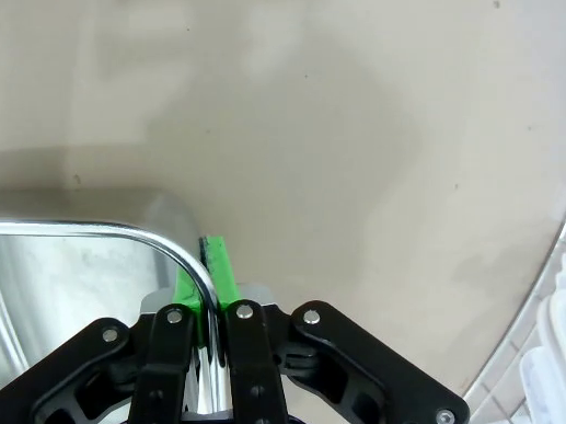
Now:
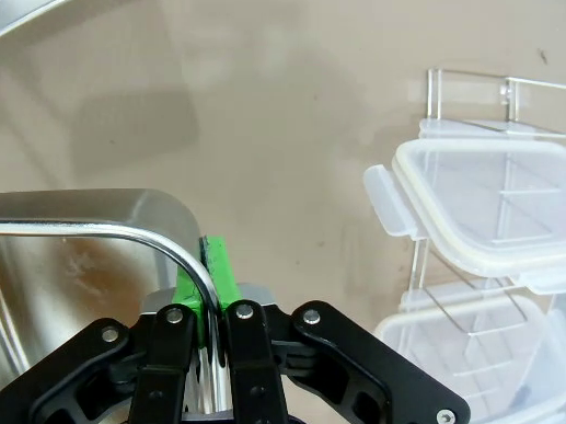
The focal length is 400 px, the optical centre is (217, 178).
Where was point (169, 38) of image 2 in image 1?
[244, 6]
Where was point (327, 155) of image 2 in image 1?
[436, 273]
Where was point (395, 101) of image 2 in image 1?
[538, 212]
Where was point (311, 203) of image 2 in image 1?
[386, 334]
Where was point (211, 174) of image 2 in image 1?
[253, 276]
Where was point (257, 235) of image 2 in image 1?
hidden
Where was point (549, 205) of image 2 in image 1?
out of view
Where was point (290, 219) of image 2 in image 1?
hidden
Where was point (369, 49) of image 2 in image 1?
[539, 132]
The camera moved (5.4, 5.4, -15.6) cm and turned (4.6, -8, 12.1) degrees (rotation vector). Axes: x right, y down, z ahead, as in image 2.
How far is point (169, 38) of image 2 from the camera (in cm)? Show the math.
In image 1: (244, 6)
Lens distortion: too large to triangulate
Depth ≈ 29.6 cm
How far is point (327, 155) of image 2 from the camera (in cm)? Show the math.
In image 1: (436, 273)
Lens distortion: too large to triangulate
Depth ≈ 31.2 cm
